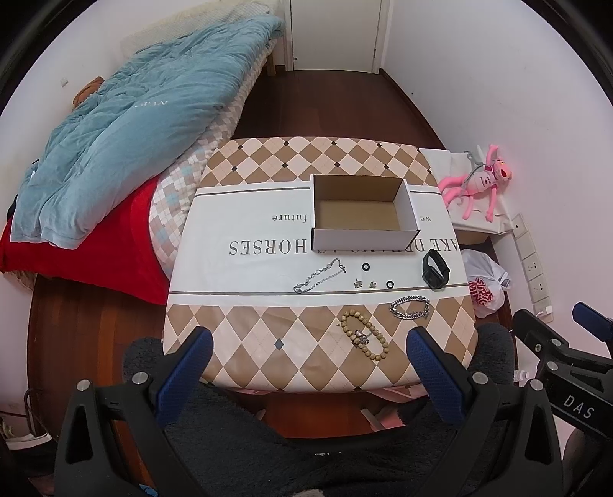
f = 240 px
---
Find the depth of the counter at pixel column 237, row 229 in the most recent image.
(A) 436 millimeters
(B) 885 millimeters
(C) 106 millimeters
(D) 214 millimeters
(A) 436 millimeters
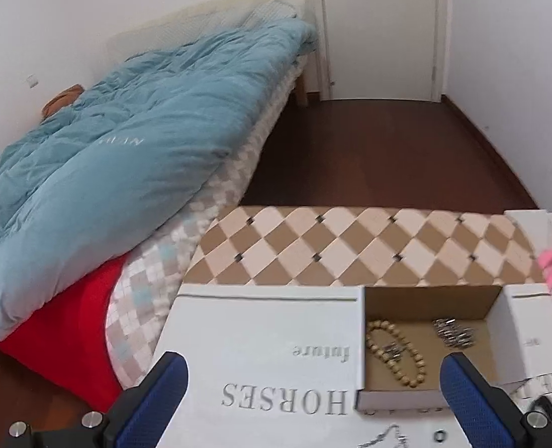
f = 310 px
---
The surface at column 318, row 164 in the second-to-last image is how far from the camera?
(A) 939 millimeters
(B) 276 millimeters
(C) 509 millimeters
(C) 509 millimeters
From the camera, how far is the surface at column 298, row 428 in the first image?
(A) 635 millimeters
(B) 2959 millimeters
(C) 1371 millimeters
(A) 635 millimeters
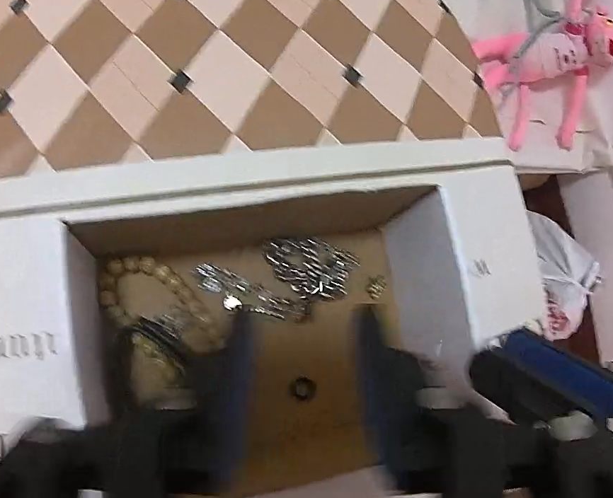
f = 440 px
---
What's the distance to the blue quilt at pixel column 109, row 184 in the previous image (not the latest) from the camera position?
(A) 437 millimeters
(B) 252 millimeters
(A) 437 millimeters
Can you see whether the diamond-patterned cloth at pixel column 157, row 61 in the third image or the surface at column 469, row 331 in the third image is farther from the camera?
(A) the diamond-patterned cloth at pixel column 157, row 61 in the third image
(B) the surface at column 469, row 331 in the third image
(A) the diamond-patterned cloth at pixel column 157, row 61 in the third image
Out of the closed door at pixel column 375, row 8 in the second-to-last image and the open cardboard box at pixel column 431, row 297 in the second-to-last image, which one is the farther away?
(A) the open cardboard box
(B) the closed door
(B) the closed door
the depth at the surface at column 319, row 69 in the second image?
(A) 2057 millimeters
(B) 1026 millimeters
(A) 2057 millimeters
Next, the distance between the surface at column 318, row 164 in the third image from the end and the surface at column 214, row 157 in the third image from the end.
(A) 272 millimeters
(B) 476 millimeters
(A) 272 millimeters
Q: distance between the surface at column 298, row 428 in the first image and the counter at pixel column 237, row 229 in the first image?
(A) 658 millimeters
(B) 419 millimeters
(A) 658 millimeters
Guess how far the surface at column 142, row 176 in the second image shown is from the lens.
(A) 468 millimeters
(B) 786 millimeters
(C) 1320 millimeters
(A) 468 millimeters
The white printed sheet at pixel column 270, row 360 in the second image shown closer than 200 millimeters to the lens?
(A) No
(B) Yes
(A) No
